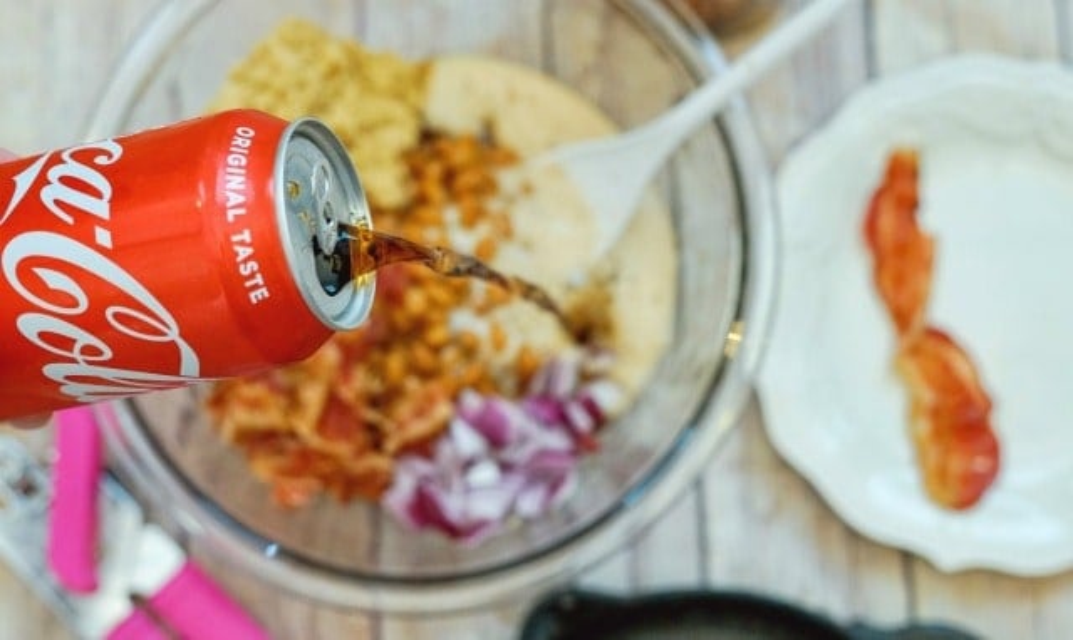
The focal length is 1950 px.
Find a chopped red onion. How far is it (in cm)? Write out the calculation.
Position in the image: (505, 454)
Edges: (403, 523), (612, 382)
Apparent size = √((612 - 403)² + (523 - 382)²) = 252 px
Real size ≈ 10.1 cm
Depth = focal length × real size / apparent size = 1950 × 10.1 / 252 = 78.2 cm
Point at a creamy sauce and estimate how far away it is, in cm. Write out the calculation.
Position in the image: (559, 210)
Edges: (461, 56), (653, 364)
Apparent size = √((653 - 461)² + (364 - 56)²) = 363 px
Real size ≈ 14.7 cm
Depth = focal length × real size / apparent size = 1950 × 14.7 / 363 = 79.0 cm
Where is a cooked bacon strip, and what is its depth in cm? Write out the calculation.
Position in the image: (927, 347)
Edges: (891, 156), (968, 505)
Apparent size = √((968 - 891)² + (505 - 156)²) = 357 px
Real size ≈ 14.6 cm
Depth = focal length × real size / apparent size = 1950 × 14.6 / 357 = 79.7 cm
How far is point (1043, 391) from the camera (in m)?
0.81
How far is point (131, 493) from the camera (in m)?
0.78
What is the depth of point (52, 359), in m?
0.59
